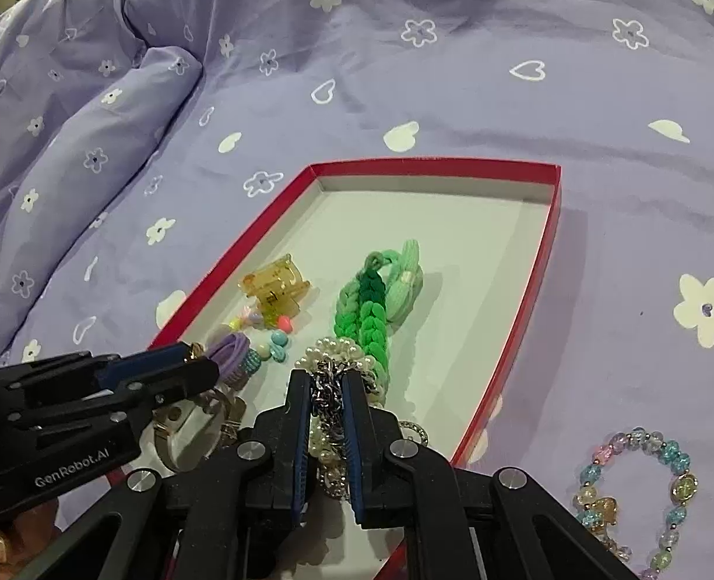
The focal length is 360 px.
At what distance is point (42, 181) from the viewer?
1.352 feet

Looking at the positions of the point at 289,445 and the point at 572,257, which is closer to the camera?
the point at 289,445

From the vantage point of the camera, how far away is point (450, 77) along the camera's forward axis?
30.2 cm

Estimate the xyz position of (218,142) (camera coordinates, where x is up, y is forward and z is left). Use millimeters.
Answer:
(207, 442, 189)

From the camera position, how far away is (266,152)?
37.3 centimetres

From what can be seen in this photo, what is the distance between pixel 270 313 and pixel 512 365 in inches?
5.78

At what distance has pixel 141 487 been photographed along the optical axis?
0.185 ft

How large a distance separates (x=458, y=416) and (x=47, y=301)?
0.562 meters

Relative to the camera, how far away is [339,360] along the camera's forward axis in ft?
0.465

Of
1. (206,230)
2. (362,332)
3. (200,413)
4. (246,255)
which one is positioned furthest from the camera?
(206,230)

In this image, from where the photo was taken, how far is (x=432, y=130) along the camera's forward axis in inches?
11.58

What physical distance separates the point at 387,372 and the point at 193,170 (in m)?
0.401

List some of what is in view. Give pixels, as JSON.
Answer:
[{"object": "silver chain", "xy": [326, 384]}, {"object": "glass bead bracelet", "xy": [634, 494]}]

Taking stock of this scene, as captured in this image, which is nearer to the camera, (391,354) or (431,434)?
(431,434)

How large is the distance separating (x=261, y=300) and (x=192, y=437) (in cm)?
9.7

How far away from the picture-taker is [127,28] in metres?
0.524

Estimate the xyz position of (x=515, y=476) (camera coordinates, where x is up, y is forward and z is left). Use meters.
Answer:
(-0.041, 0.066, -0.036)

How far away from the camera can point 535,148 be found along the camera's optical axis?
226 mm
